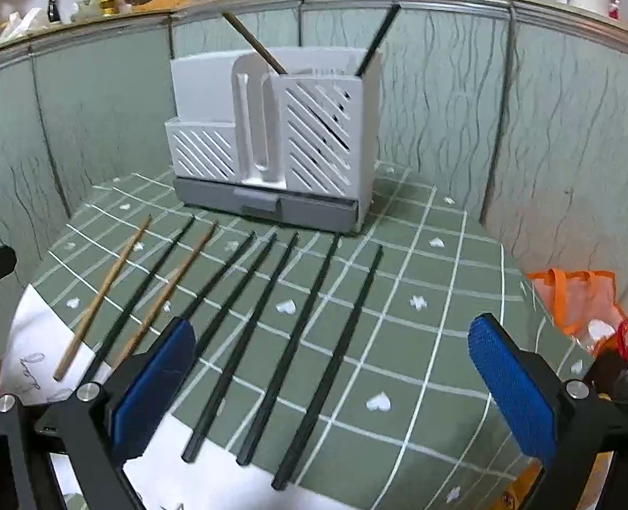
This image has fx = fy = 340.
If you stretched a string from the green checked cloth near (x=444, y=317) straight to the spot at (x=397, y=384), how long would it be? I need it in centimeters. A rough figure will do. Tell me briefly. About 8 cm apart.
Need depth of the green checked cloth near (x=444, y=317) from the camera. I need it in centimeters. A rough figure will do. Tell me briefly. 26 cm from the camera.
Give the depth of the spot at (x=364, y=322) relative to the camera. I need it in centimeters. A rough figure will do. Answer in a sentence. It's 26 cm away.
Give the 3D distance separating the spot at (x=248, y=459) and the spot at (x=600, y=98). I need it in centimeters. A rough figure will do. Answer in a sentence. The distance is about 73 cm.
